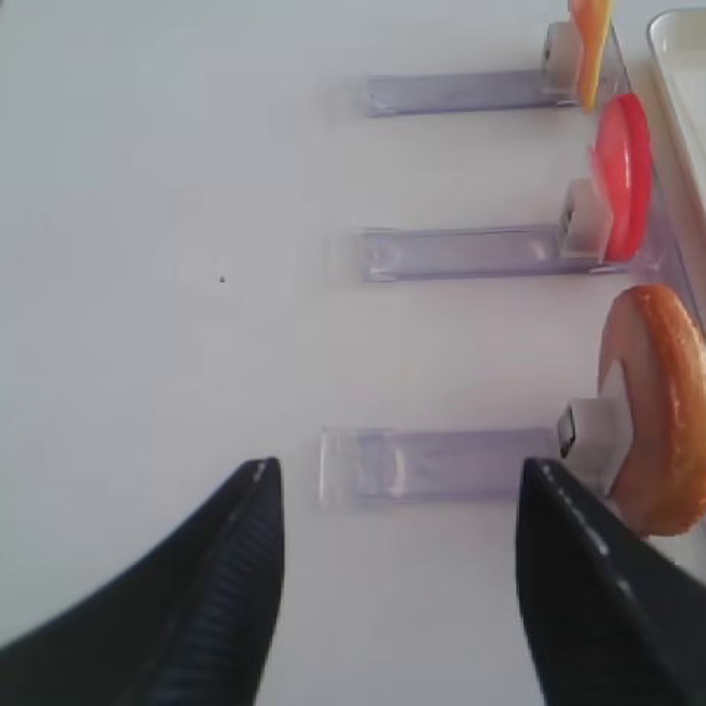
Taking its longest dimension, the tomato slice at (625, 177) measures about 0.081 m.
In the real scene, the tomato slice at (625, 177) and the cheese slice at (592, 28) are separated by 0.122 m, point to point.
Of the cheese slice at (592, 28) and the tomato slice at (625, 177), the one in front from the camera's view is the tomato slice.
